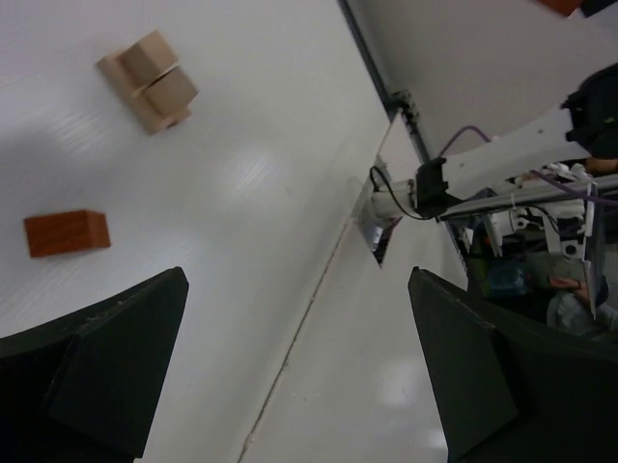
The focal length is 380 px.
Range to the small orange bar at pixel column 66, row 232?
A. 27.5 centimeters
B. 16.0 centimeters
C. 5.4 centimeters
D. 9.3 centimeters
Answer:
A
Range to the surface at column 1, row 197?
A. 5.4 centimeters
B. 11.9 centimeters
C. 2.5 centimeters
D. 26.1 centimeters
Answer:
D
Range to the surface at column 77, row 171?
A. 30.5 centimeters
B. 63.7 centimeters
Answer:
A
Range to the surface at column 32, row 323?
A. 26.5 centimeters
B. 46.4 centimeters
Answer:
A
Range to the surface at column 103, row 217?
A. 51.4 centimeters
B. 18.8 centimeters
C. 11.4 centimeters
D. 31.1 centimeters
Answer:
D
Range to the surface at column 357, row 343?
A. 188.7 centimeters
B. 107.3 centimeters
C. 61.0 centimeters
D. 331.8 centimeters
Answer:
C
